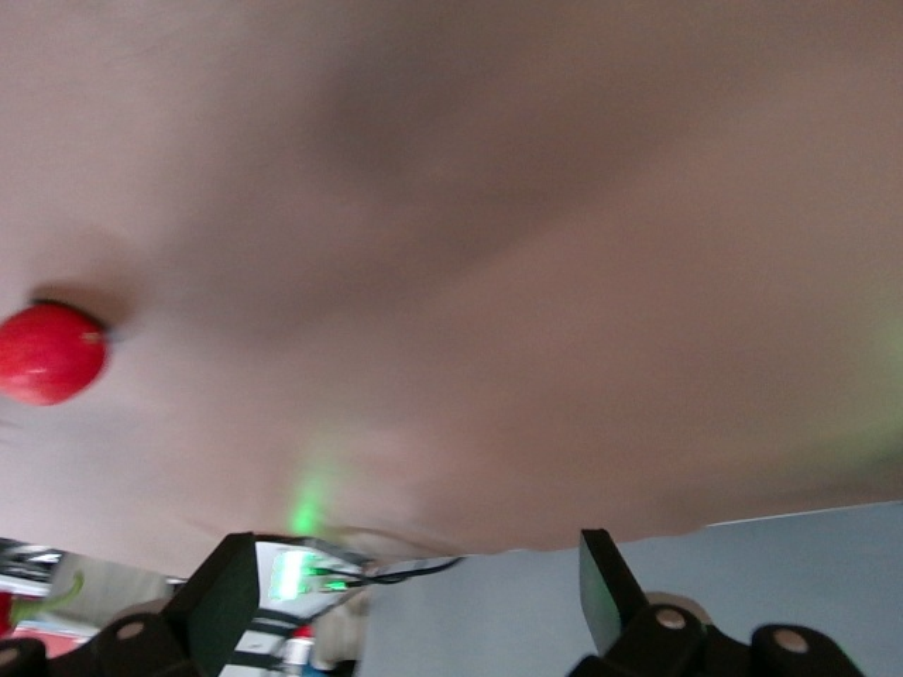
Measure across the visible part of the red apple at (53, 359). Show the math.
Actual span ~ 7.6 cm
Edges: (53, 303), (53, 404)
Apparent span = 404 - 303 = 101 px
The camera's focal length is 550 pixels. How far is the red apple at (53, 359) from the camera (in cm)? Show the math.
Depth = focal length * actual span / apparent span = 550 * 7.6 / 101 = 41.4 cm
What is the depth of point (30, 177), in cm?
31.4
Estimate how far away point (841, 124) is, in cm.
24.3
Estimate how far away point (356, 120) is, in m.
0.265
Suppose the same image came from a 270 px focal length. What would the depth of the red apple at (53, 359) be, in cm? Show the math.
Depth = focal length * actual span / apparent span = 270 * 7.6 / 101 = 20.3 cm
